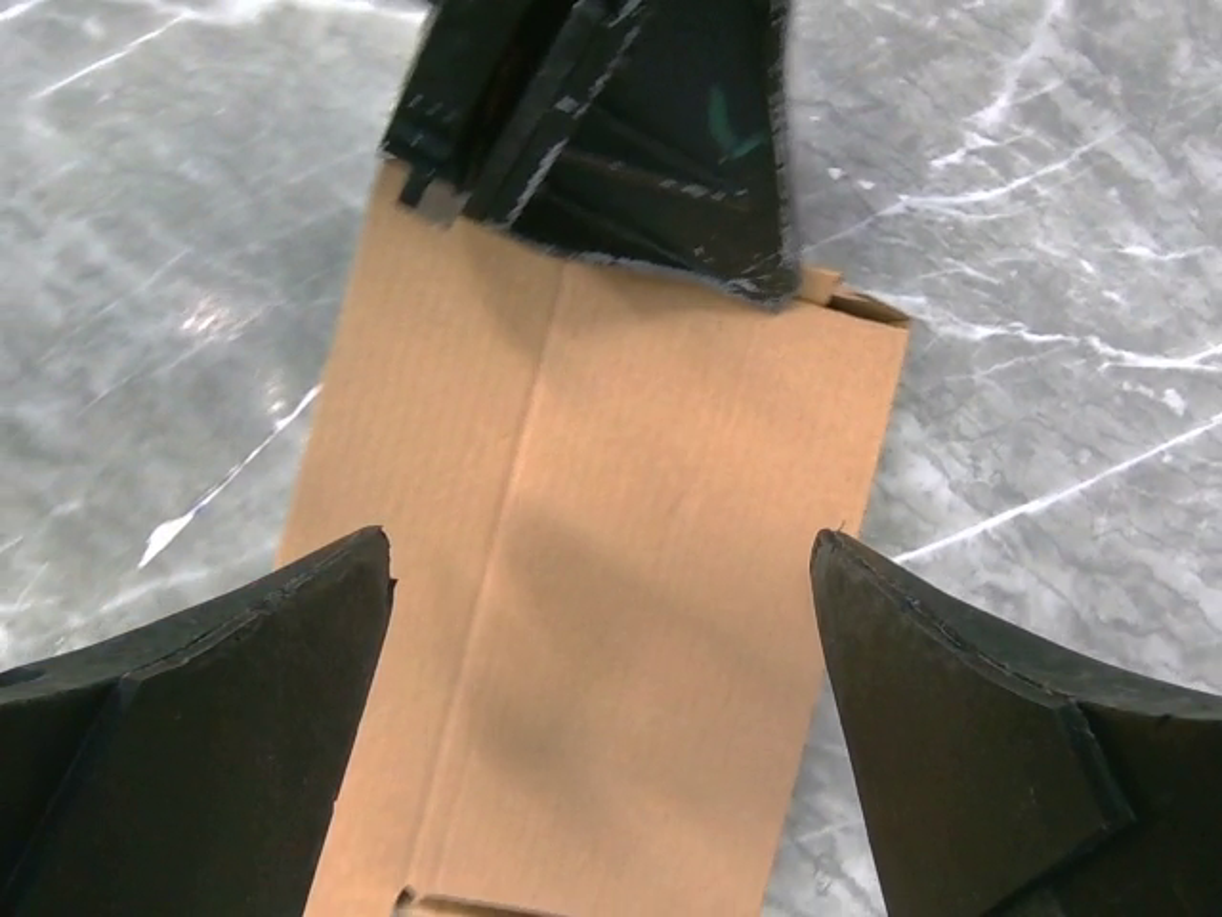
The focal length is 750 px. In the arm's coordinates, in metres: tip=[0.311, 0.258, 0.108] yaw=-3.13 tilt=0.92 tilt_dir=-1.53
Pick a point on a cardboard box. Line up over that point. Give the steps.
Cardboard box: pixel (600, 457)
Spot straight below the gripper: (613, 533)
Error right in the picture ≈ -0.003 m
Error up in the picture ≈ 0.019 m
Picture right, in the arm's axes = (cos(yaw), sin(yaw)) = (cos(-3.13), sin(-3.13)) = (-1.000, -0.012)
Picture up, in the arm's axes = (-sin(yaw), cos(yaw)) = (0.012, -1.000)
Move = error right · picture right + error up · picture up = -0.003 · (-1.000, -0.012) + 0.019 · (0.012, -1.000) = (0.003, -0.019) m
Target = tip + move = (0.311, 0.258) + (0.003, -0.019) = (0.314, 0.239) m
Distance to move = √(0.003² + (-0.019)²) = 0.019 m
Already lined up (within 0.02 m)? 0.019 < 0.02, so yes
